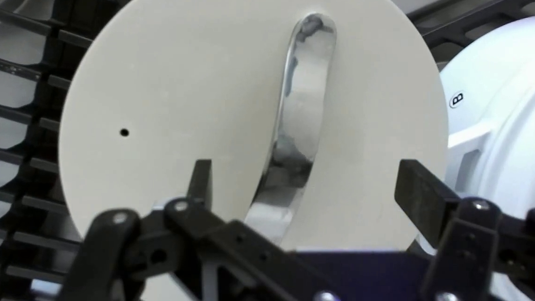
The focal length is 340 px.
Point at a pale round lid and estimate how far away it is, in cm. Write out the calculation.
Position in the image: (177, 82)
Opposite edges: (66, 103), (445, 107)
Span in pixels = √((445 - 66)² + (107 - 103)²) = 379 px
Real span ≈ 18.8 cm
Depth = focal length × real span / span in pixels = 340 × 18.8 / 379 = 16.9 cm
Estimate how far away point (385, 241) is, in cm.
19.5
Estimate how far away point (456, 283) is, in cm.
7.3
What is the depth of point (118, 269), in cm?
8.7
